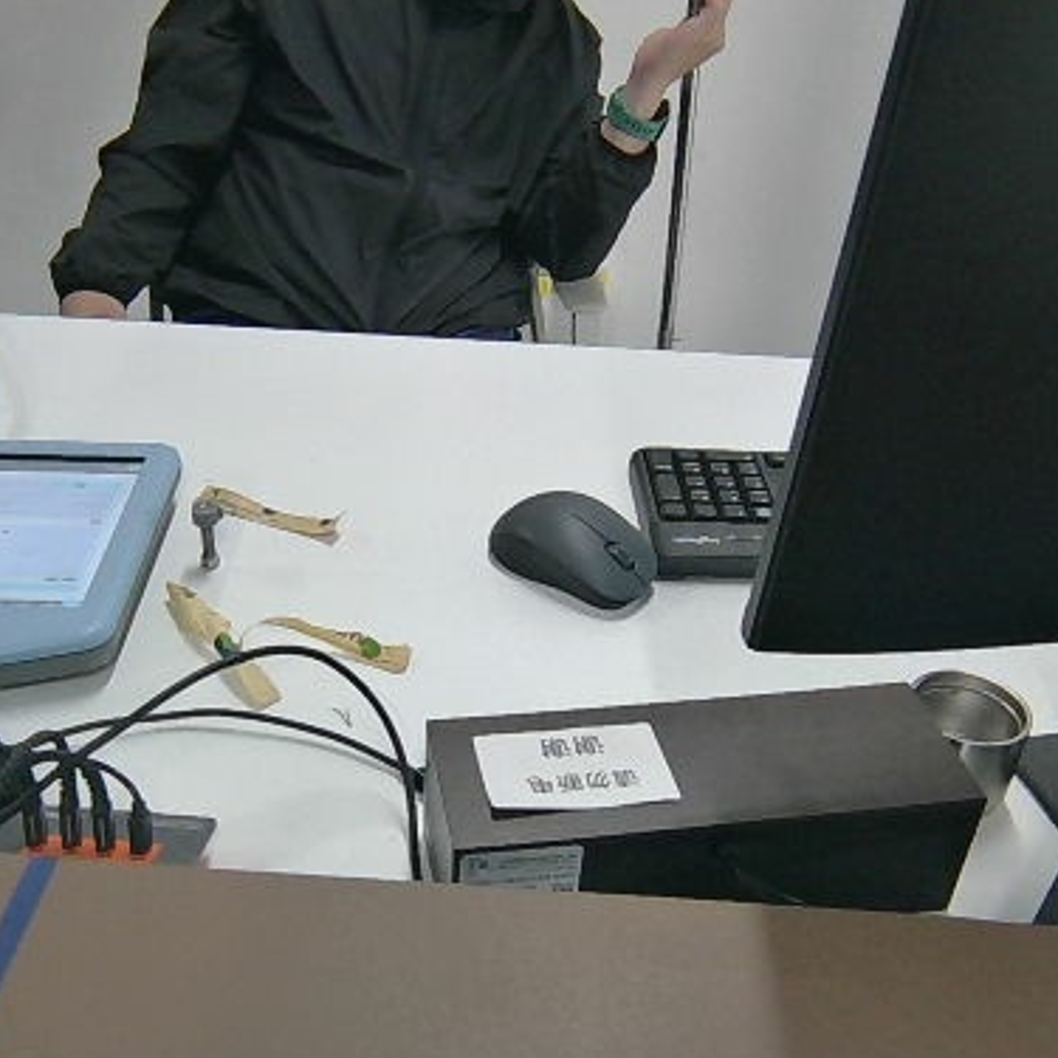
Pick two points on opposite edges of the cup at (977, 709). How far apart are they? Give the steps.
Physical size ~ 5.6 cm
Edge pixels: (951, 672), (1017, 767)
Size in pixels = sqrt((1017 - 951)**2 + (767 - 672)**2) = 116 px
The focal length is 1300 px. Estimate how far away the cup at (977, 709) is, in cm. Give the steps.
Distance = focal length * physical size / size in pixels = 1300 * 5.6 / 116 = 62.8 cm
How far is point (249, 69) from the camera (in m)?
1.47
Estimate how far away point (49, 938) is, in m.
0.42
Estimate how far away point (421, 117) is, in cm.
147.2
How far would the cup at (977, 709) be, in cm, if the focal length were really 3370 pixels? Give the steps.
Distance = focal length * physical size / size in pixels = 3370 * 5.6 / 116 = 162.7 cm
